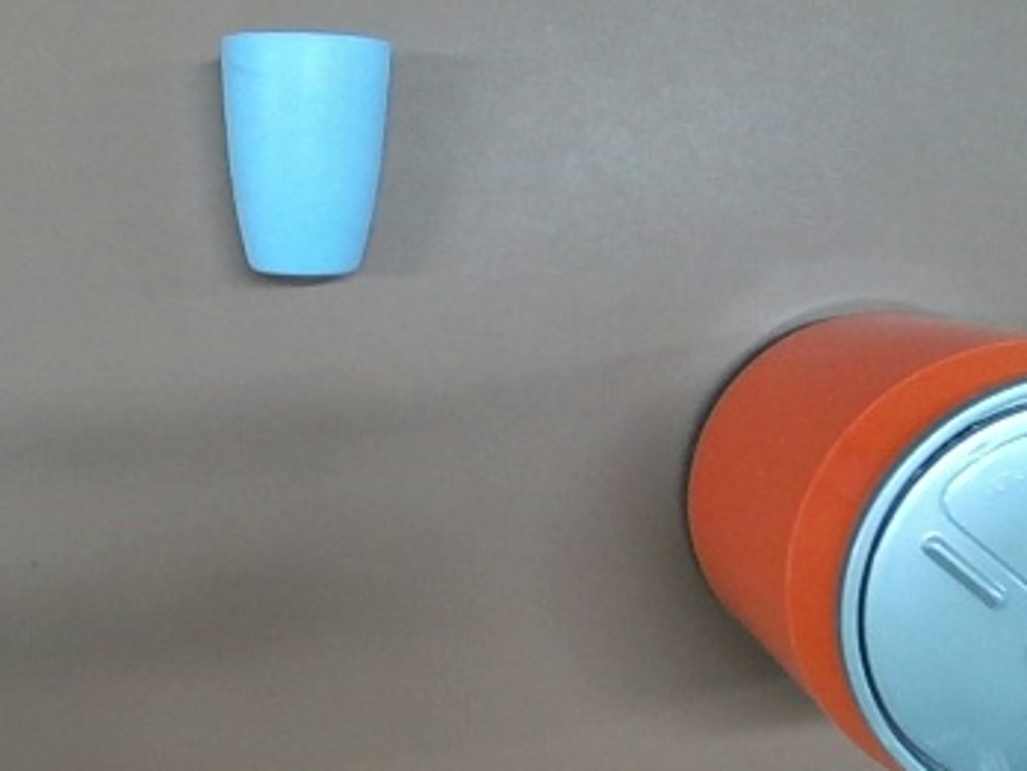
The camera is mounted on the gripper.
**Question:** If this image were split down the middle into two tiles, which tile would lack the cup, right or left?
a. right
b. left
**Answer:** a

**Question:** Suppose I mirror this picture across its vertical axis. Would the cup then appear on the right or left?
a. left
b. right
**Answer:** b

